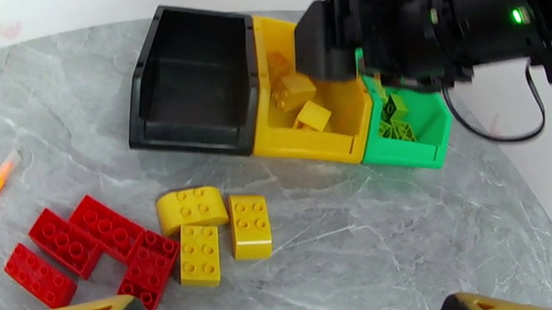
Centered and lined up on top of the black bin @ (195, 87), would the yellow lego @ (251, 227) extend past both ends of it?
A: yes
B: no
B: no
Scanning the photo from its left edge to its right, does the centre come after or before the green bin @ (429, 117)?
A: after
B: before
B: before
